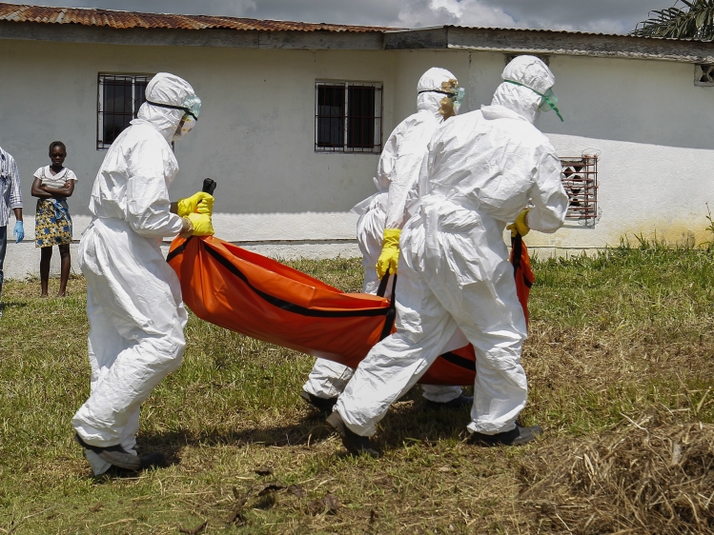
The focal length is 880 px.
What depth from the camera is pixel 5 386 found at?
231 inches

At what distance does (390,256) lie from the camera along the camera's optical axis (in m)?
4.53

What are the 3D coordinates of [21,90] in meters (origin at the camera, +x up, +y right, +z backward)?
(2.22, -4.21, -10.90)

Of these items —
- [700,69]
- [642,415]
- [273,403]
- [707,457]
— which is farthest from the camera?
[700,69]

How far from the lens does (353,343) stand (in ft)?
14.9

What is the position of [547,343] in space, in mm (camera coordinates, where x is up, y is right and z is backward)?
(-531, 1337, -6171)

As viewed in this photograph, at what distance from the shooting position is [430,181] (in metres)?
4.39

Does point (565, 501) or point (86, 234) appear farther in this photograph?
point (86, 234)

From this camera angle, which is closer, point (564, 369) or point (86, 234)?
point (86, 234)

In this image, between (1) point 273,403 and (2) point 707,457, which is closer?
(2) point 707,457

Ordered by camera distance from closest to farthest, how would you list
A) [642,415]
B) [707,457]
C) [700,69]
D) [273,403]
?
[707,457], [642,415], [273,403], [700,69]

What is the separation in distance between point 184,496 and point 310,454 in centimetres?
76

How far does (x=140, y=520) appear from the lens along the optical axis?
378 cm

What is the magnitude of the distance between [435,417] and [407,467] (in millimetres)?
804

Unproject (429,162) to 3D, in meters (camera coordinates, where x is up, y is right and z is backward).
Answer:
(0.53, 0.37, -4.43)

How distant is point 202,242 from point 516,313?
5.32 ft

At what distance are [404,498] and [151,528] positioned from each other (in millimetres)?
1099

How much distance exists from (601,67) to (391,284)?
697 centimetres

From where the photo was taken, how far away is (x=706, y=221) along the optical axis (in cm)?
1126

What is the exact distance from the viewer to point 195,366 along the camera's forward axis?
6.17 m

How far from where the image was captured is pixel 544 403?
5001mm

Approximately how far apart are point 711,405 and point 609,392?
56 cm

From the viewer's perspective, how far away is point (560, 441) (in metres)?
4.24
